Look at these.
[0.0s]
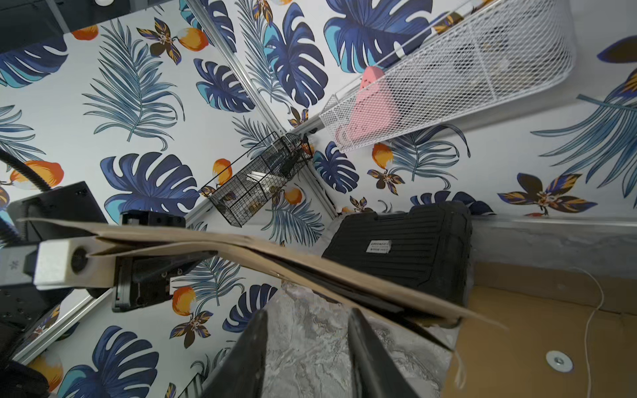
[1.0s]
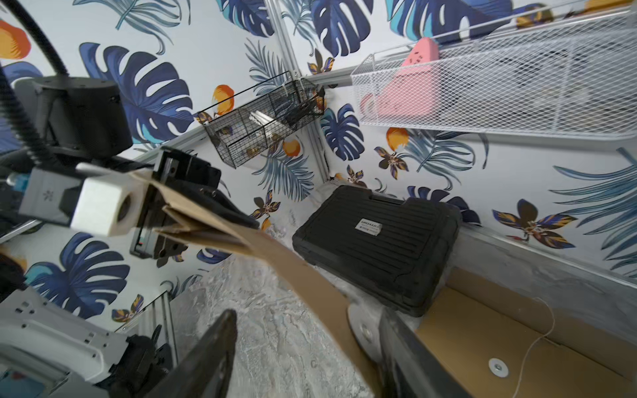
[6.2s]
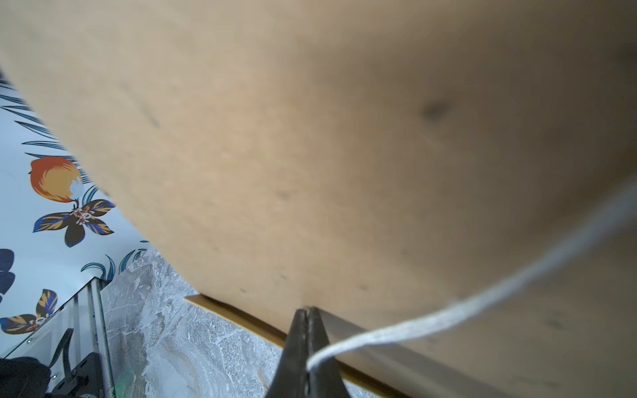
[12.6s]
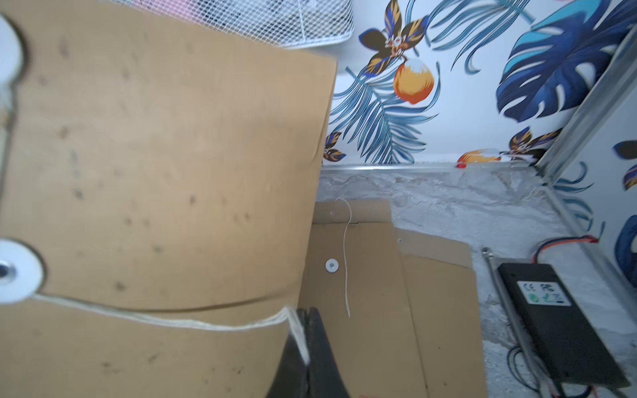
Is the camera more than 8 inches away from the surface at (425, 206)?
Yes.
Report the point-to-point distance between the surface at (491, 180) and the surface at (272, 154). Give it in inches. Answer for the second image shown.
Approximately 26.4 inches.
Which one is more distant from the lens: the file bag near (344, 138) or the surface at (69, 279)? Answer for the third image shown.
The surface at (69, 279).
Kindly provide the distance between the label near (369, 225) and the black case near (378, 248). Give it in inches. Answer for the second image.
About 3.0 inches apart.
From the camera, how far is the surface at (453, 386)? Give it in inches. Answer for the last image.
11.4 inches, roughly.
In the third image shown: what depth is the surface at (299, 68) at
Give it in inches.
Close to 1.4 inches.
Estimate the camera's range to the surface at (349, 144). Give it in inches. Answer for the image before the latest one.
Roughly 1.6 inches from the viewpoint.
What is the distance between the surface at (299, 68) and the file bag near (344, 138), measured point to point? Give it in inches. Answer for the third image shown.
The distance is about 0.5 inches.
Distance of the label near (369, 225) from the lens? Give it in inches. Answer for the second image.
Somewhere near 23.0 inches.
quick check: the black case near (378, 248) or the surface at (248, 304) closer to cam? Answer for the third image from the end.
I'd say the black case near (378, 248).
